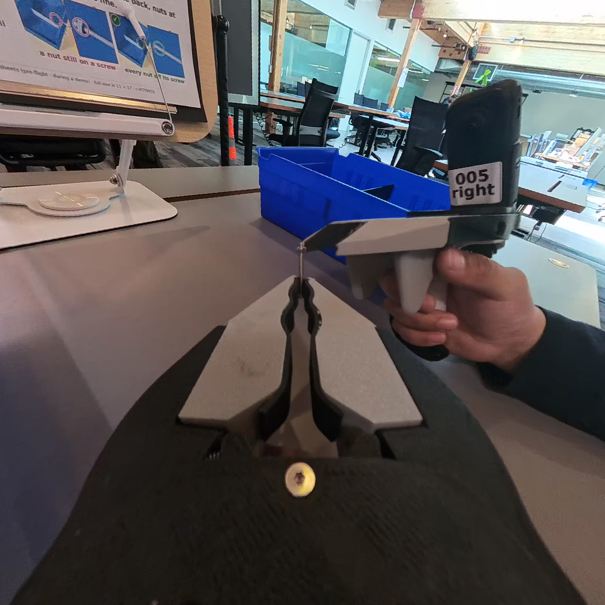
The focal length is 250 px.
- Tell me how far it is between the small nut seen at x=302, y=249 and the white stand seen at x=82, y=209. Report lengths in centimeters. A rough figure will do. Return JSON.
- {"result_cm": 35}
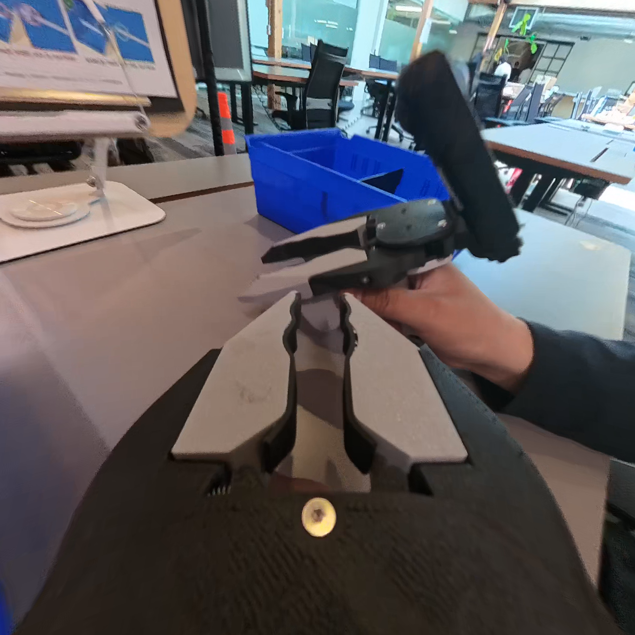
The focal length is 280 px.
- Tell me how far it is between the instruction sheet seen at x=70, y=39 and the blue divided bin seen at x=313, y=181. Report lengths in centimeters. A rough figure will do. Return JSON.
- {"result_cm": 24}
